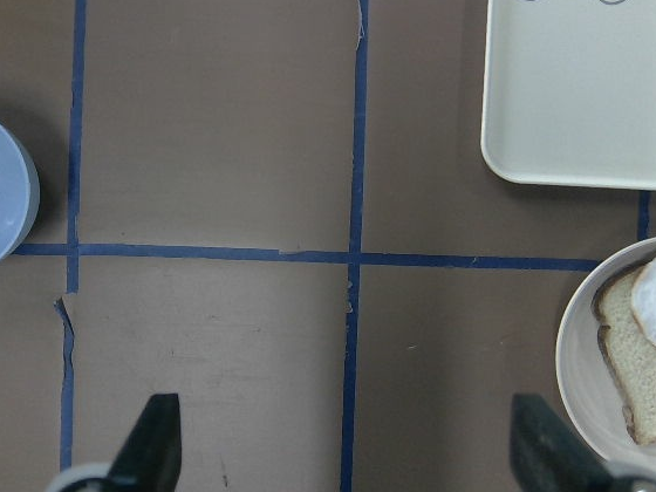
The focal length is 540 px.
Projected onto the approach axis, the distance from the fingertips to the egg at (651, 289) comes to 27cm.
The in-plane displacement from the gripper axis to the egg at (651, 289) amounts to 27cm to the right and 3cm down.
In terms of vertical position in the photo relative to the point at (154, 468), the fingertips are further up.
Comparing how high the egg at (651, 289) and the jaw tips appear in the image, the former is higher.
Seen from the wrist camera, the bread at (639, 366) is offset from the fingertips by 26cm to the right.
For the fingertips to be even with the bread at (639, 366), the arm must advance 27cm.
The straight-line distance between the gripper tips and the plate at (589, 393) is 38cm.
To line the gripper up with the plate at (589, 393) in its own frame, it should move 23cm to the right and 12cm down.
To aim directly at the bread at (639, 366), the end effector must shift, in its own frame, down.
